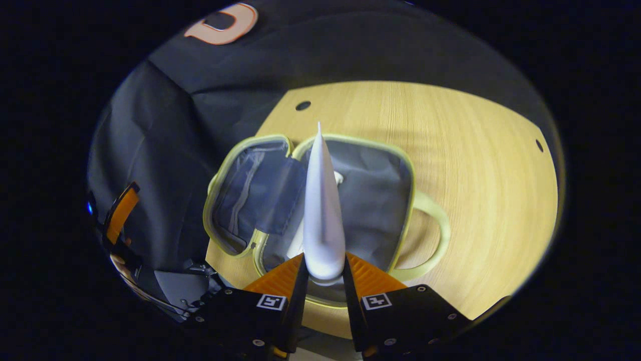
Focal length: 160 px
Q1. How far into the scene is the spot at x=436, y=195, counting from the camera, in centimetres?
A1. roughly 24.6 centimetres

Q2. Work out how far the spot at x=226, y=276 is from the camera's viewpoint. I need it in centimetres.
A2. roughly 35.0 centimetres

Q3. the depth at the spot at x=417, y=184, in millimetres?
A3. roughly 270 millimetres

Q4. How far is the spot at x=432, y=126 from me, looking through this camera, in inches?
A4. roughly 11.7 inches

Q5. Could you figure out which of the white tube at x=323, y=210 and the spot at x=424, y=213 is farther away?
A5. the spot at x=424, y=213

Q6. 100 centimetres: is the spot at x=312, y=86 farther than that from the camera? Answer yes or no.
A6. no

